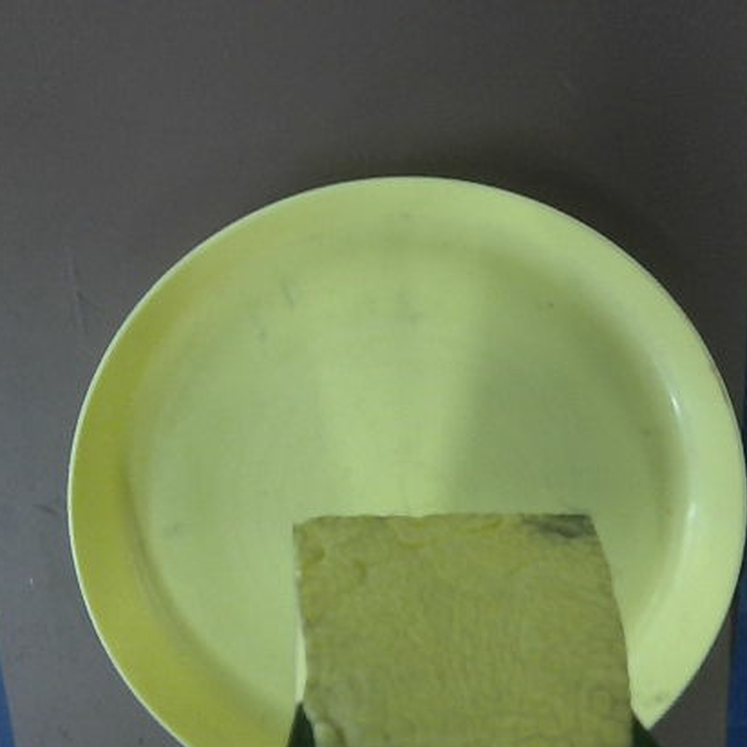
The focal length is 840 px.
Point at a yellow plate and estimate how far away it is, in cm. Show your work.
Position in the image: (387, 344)
Opposite edges: (71, 526), (732, 414)
Apparent span = √((732 - 71)² + (526 - 414)²) = 670 px
Physical span ≈ 18.3 cm
Depth = focal length × physical span / apparent span = 840 × 18.3 / 670 = 22.9 cm
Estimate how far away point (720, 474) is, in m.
0.23
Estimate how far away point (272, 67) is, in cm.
21.8
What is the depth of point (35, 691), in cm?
26.4
